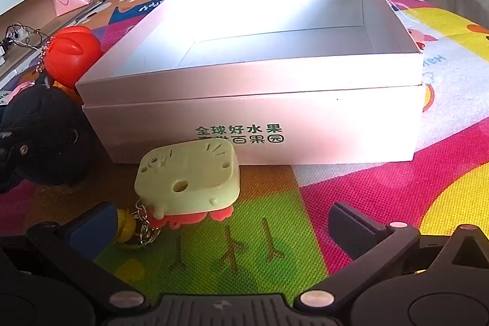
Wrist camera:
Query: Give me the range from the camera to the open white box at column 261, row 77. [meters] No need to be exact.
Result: 0.15 meters.
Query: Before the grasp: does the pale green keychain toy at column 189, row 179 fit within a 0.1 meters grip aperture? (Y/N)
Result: Y.
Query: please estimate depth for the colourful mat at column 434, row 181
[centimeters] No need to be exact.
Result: 15 centimeters.
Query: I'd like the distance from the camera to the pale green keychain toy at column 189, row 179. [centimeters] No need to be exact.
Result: 16 centimeters.
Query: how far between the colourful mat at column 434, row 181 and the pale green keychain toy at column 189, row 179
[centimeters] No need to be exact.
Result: 13 centimeters.
